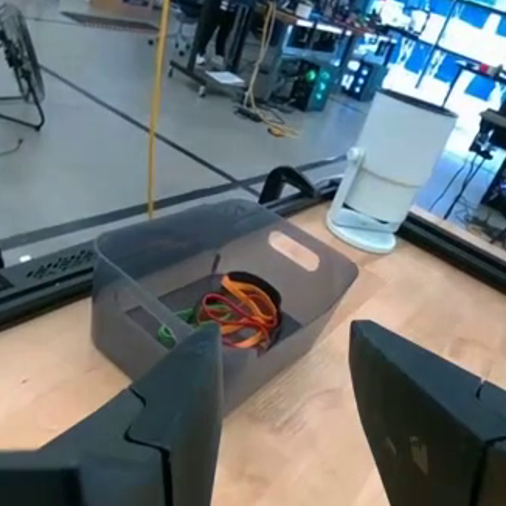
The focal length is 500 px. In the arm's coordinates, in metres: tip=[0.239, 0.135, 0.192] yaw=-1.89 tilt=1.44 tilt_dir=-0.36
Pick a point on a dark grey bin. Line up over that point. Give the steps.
Dark grey bin: at (165, 256)
Going straight down, the gripper lands: below the image
Error right in the image: about -0.027 m
Error up in the image: about 0.287 m
Image right, in the arm's axes = (cos(yaw), sin(yaw)) = (cos(-1.89), sin(-1.89)) = (-0.314, -0.949)
Image up, in the arm's axes = (-sin(yaw), cos(yaw)) = (0.949, -0.314)
Move = error right * image right + error up * image up = -0.027 * (-0.314, -0.949) + 0.287 * (0.949, -0.314) = (0.281, -0.064) m
New position = tip + move = (0.239, 0.135) + (0.281, -0.064) = (0.520, 0.071) m
Distance to move = sqrt(0.281^2 + (-0.064)^2) = 0.288 m
Lined up before moving (within 0.02 m)? 0.288 >= 0.02, so no
